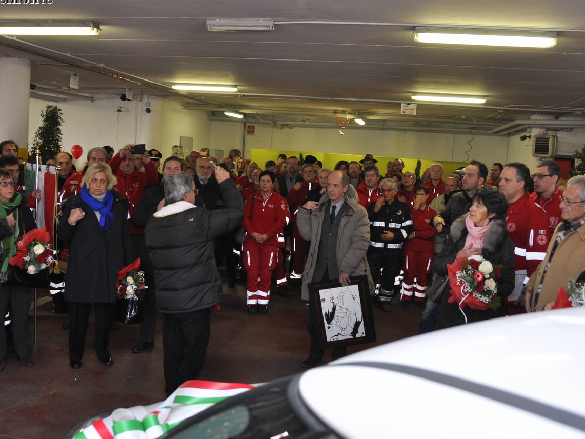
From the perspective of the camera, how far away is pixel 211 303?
13.7 ft

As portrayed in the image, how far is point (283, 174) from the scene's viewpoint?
11113 mm

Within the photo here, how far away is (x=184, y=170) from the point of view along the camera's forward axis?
6990mm

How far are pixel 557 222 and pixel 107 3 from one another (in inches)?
217

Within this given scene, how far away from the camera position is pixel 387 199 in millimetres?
8165

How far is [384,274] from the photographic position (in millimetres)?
8298

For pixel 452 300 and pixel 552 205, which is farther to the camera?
pixel 552 205

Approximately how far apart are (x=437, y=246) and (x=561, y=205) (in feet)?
14.2

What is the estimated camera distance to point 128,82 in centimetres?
1527

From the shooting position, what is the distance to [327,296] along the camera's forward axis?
5.28 metres

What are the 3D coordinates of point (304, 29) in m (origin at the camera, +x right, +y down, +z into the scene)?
(0.15, -2.40, 7.38)

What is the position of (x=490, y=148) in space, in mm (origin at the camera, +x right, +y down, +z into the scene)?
(7213, -2561, 21255)

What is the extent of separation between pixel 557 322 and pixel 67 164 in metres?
7.49

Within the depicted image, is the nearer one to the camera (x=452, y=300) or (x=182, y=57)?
(x=452, y=300)

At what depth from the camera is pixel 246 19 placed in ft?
23.4

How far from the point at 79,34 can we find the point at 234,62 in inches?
110

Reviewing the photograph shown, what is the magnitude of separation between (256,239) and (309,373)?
20.2 ft

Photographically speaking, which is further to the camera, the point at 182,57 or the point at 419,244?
the point at 182,57

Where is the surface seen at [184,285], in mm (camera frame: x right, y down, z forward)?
(-763, 471, 4109)

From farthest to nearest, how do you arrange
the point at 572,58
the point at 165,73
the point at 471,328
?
1. the point at 165,73
2. the point at 572,58
3. the point at 471,328

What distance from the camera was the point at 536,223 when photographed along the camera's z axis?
4.96m

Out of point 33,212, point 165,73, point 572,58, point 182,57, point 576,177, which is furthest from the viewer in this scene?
point 165,73

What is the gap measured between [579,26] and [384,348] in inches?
241
